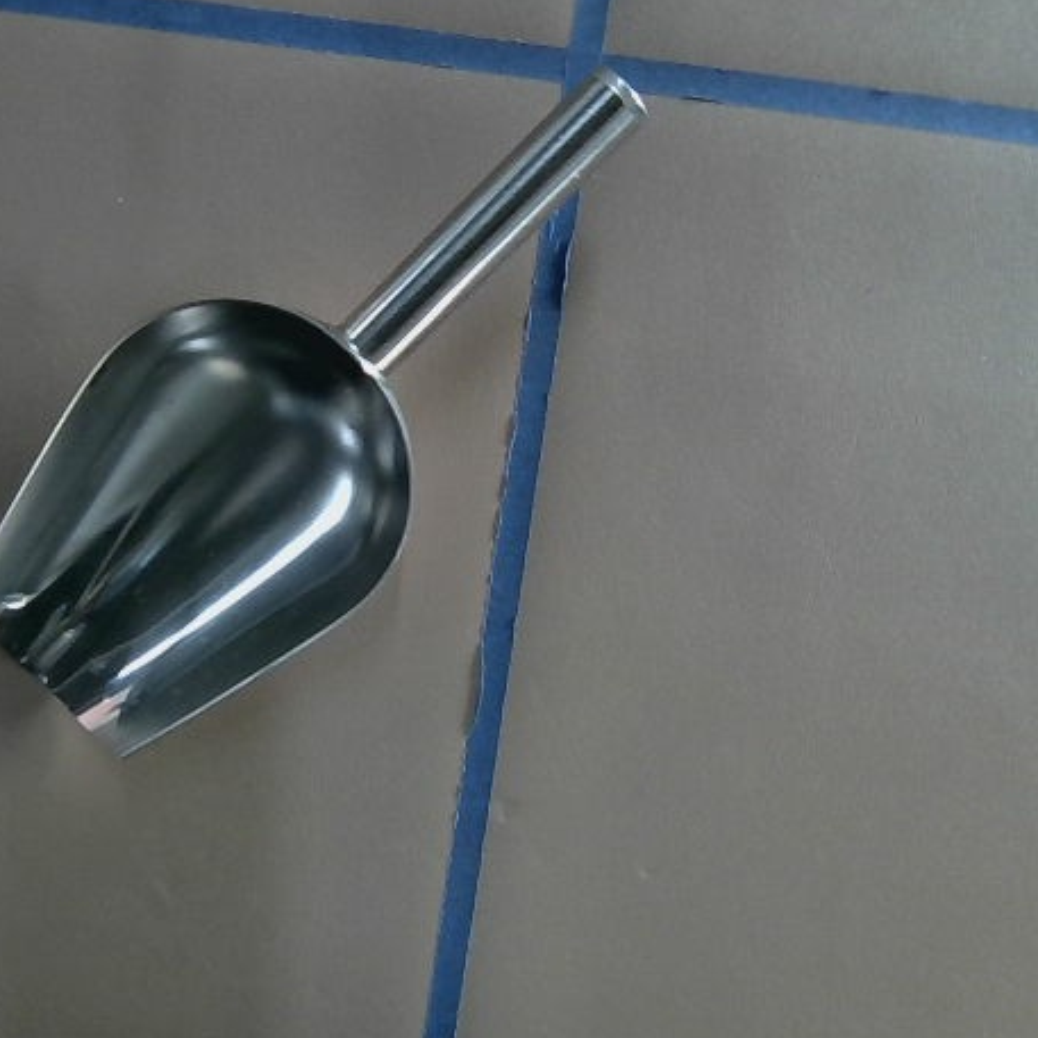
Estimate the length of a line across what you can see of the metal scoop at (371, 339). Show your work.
Actual size: about 23.7 cm
Endpoints: (37, 674), (625, 86)
Apparent size = sqrt((625 - 37)^2 + (674 - 86)^2) = 832 px
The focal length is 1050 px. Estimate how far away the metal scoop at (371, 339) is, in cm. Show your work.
Distance from the camera = focal length * actual size / apparent size = 1050 * 23.7 / 832 = 29.9 cm
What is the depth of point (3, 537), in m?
0.308
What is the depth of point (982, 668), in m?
0.326
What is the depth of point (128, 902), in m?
0.338
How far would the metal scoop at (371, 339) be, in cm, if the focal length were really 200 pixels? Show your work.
Distance from the camera = focal length * actual size / apparent size = 200 * 23.7 / 832 = 5.7 cm
